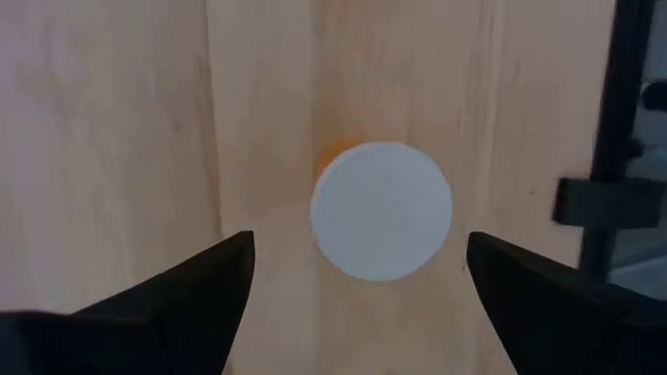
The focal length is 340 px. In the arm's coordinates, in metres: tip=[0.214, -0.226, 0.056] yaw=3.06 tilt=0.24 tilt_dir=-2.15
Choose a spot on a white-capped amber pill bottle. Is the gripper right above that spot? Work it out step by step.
White-capped amber pill bottle: pixel (383, 211)
Where the gripper would land: (365, 247)
Gap right in the picture ~ 0.006 m
Gap up in the picture ~ 0.012 m
Picture right, in the arm's axes = (cos(yaw), sin(yaw)) = (cos(3.06), sin(3.06)) = (-0.997, 0.082)
Picture up, in the arm's axes = (-sin(yaw), cos(yaw)) = (-0.082, -0.997)
Move = gap right * picture right + gap up * picture up = 0.006 * (-0.997, 0.082) + 0.012 * (-0.082, -0.997) = (-0.007, -0.011) m
New position = tip + move = (0.214, -0.226) + (-0.007, -0.011) = (0.207, -0.237) m
Length of the move = sqrt((-0.007)**2 + (-0.011)**2) = 0.013 m
Lined up (within 0.02 m)? 0.013 < 0.02, so yes
